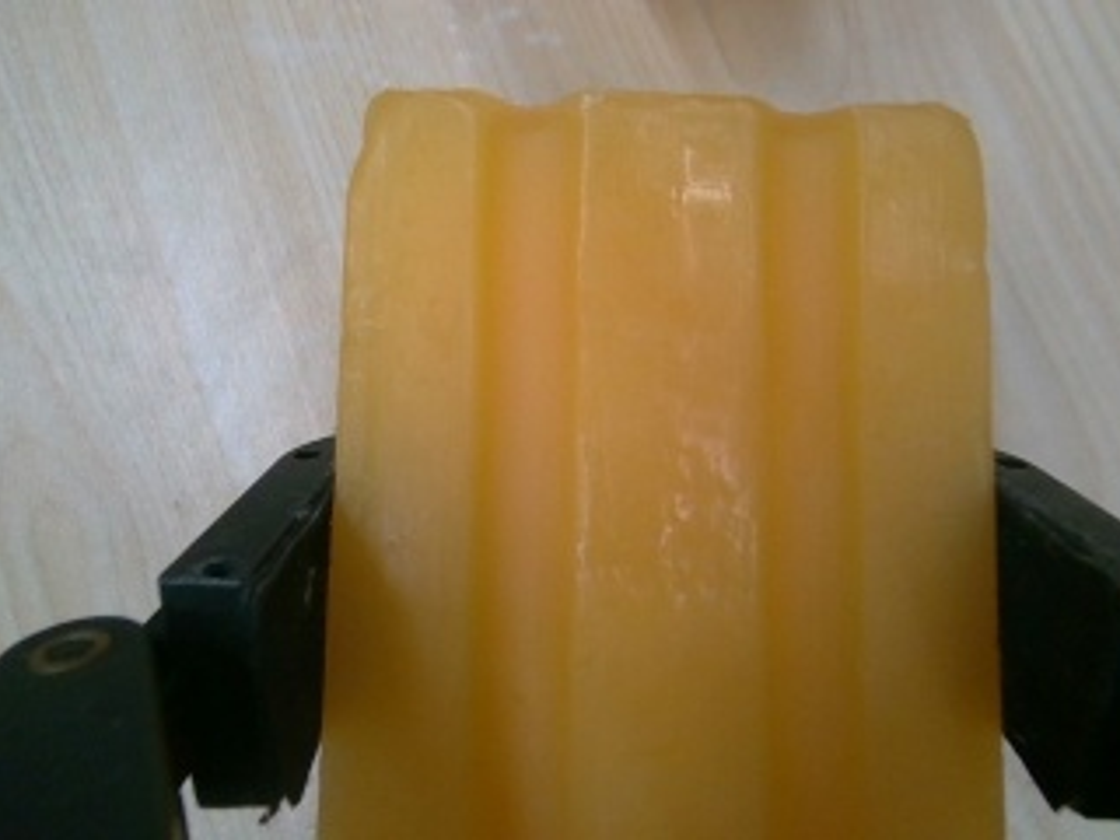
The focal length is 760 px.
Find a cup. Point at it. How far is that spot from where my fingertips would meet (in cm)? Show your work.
Where the fingertips would meet: at (629, 463), depth ≈ 11.2 cm
Cup: at (670, 488), depth ≈ 7.5 cm
Ahead = object depth − fingertip depth = 7.5 − 11.2 = -3.7 cm
Right of the fingertips ≈ 0.1 cm
Down from the fingertips ≈ 0.0 cm
Distance = √(ahead² + right² + down²) = √((-3.7)² + 0.1² + 0.0²) = 3.7 cm
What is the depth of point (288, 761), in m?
0.071
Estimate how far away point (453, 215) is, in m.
0.080
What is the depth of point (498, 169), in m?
0.081
